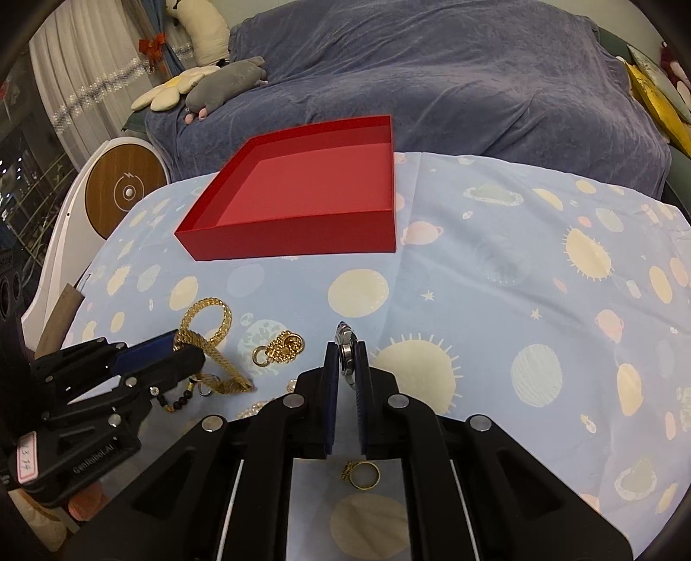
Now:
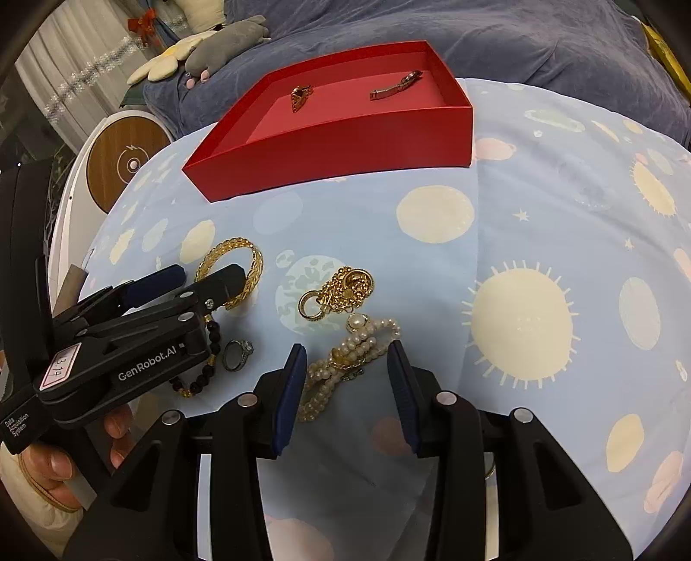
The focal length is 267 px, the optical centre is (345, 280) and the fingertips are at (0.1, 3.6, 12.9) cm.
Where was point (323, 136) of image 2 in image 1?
[278, 228]
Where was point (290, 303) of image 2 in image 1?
[247, 352]
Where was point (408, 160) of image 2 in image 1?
[346, 246]
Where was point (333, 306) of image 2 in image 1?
[275, 358]
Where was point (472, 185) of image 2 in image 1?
[393, 268]
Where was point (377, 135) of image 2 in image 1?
[319, 230]
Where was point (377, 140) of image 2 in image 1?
[319, 233]
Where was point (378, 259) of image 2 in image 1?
[310, 326]
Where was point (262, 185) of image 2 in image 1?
[235, 254]
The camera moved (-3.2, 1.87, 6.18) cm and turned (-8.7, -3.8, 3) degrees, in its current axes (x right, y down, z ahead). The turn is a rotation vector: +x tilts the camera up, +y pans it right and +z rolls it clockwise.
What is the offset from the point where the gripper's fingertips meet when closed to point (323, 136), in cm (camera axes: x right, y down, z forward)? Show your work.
Same point in image 1: (278, 228)
Lens distortion: too large to triangulate
Depth ~ 16.2 cm
Right of the camera ~ -1.5 cm
Down from the camera ~ -9.8 cm
From the fingertips = (right, down, depth) - fingertips = (-1.5, -9.8, 16.2) - (0.1, 3.6, 12.9) = (-1.6, -13.4, 3.3) cm
Between the fingers? no
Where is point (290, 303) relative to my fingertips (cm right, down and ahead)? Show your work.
Same point in image 1: (247, 352)
Lens distortion: too large to triangulate
Depth ~ 15.5 cm
Right of the camera = (x - centre x) * depth / focal length = (290 - 345) * 15.5 / 267 = -3.2 cm
Down from the camera = (y - centre y) * depth / focal length = (303 - 280) * 15.5 / 267 = 1.3 cm
From the fingertips = (right, down, depth) - fingertips = (-3.2, 1.3, 15.5) - (0.1, 3.6, 12.9) = (-3.3, -2.3, 2.6) cm
Between the fingers? no
